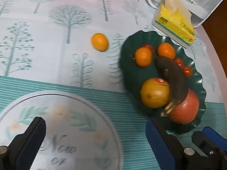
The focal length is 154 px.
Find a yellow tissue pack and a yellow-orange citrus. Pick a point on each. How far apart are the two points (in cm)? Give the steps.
Yellow tissue pack: pixel (174, 20), depth ≈ 36.8 cm
Yellow-orange citrus: pixel (154, 92), depth ≈ 23.3 cm
Gap across the image ≈ 22.8 cm
Depth gap = 36.8 − 23.3 = 13.5 cm
Total distance = √(gap across the image² + depth gap²) = √(22.8² + 13.5²) = 26.5 cm
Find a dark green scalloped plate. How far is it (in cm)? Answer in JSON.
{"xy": [128, 60], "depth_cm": 28.9}
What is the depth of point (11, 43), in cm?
25.0
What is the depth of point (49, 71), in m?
0.248
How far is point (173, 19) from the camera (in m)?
0.368
